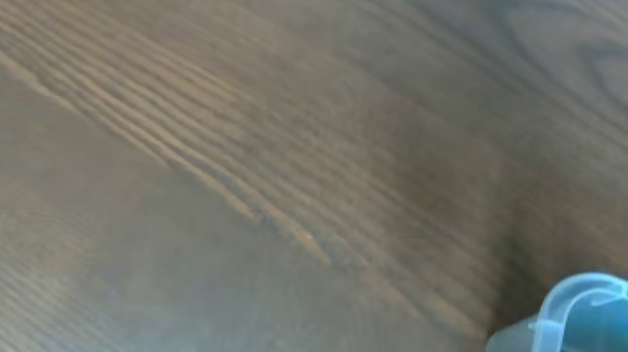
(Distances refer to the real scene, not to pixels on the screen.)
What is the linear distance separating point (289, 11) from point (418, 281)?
0.24 metres

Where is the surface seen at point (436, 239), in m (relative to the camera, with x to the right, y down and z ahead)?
(0.088, 0.046, 0.420)

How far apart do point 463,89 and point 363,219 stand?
0.13 meters

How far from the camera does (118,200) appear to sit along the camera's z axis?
41.2 cm

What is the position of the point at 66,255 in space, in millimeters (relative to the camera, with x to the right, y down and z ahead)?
(-174, 56, 398)

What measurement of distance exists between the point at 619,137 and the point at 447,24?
16.0 centimetres

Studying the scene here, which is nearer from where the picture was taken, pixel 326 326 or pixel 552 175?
pixel 326 326

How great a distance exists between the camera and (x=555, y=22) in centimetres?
48.1

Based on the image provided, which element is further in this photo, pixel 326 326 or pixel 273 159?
pixel 273 159

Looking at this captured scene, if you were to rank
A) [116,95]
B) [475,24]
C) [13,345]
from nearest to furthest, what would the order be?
[13,345] → [116,95] → [475,24]

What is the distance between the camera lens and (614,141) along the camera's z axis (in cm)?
45.2

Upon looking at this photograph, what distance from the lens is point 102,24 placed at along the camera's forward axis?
455 millimetres

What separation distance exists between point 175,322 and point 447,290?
0.626ft

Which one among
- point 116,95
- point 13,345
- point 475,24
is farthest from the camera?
point 475,24

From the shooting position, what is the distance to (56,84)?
43.7 centimetres

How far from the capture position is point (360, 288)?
15.96 inches

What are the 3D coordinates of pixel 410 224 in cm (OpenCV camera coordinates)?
(6.9, 3.6, 42.2)

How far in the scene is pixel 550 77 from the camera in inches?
18.31

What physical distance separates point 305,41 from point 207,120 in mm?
101

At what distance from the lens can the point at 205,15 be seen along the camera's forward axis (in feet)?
1.52

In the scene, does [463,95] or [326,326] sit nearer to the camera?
[326,326]

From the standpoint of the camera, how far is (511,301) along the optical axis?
41.0cm

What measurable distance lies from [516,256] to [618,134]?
131 mm
